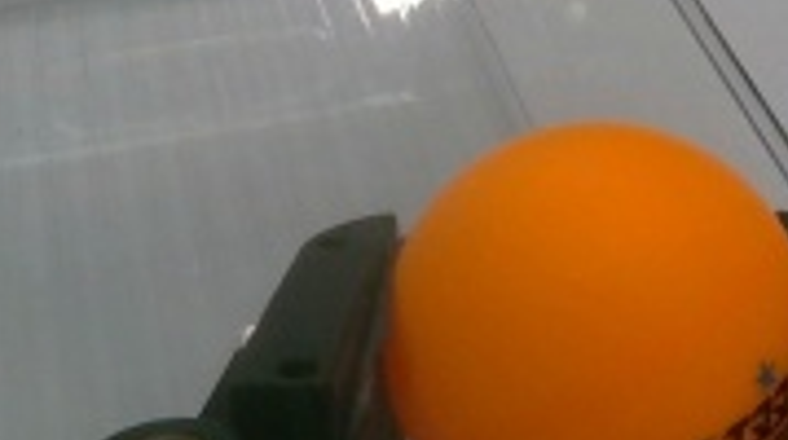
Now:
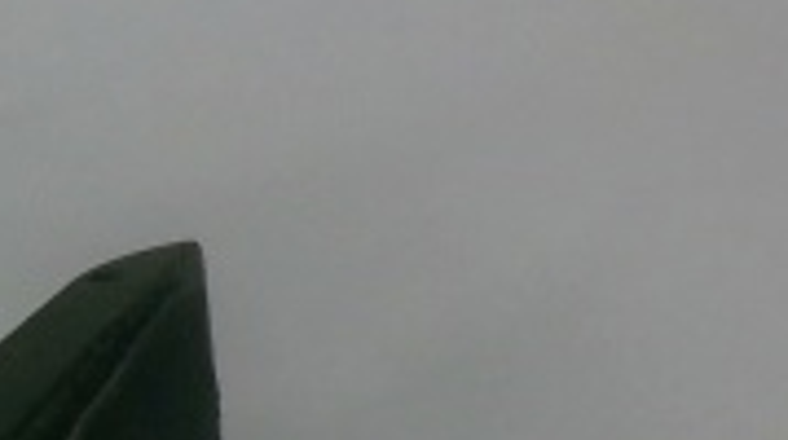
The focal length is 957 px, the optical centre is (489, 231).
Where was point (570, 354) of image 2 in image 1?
out of view
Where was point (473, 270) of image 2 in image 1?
out of view
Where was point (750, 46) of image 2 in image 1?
out of view
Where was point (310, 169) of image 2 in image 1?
out of view
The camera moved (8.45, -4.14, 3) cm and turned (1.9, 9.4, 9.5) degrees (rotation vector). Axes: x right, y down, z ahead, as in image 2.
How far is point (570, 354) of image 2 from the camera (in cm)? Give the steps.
Same point in image 1: out of view, so can't triangulate
Estimated depth ~ 23.0 cm
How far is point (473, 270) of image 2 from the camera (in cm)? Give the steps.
Same point in image 1: out of view, so can't triangulate
Estimated depth ~ 24.1 cm
